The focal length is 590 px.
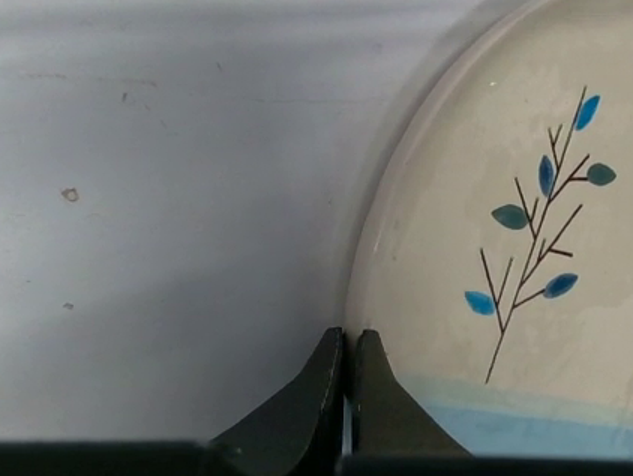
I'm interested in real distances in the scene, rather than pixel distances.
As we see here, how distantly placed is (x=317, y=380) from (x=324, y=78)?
7.1 centimetres

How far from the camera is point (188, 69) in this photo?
12.7 centimetres

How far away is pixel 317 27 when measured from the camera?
0.14m

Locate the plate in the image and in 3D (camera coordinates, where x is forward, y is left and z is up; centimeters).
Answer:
(620, 283), at (18.9, -10.3, -1.5)

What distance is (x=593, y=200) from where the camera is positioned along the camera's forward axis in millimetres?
176

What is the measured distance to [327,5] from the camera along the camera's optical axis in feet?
0.45

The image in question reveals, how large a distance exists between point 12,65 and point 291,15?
0.185 ft

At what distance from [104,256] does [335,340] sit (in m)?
0.05

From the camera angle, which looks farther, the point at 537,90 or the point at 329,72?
the point at 537,90

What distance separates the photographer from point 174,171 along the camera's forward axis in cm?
12.9

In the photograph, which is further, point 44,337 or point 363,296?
point 363,296

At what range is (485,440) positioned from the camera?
0.18 metres

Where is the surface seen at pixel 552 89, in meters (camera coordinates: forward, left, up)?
(0.162, -0.067, 0.042)

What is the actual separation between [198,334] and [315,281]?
3.1 cm

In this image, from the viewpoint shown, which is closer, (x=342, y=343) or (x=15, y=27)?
(x=15, y=27)

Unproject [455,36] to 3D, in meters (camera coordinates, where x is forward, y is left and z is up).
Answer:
(0.152, -0.036, 0.052)

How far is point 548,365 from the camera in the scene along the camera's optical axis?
0.598ft

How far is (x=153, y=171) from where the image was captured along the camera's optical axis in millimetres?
127
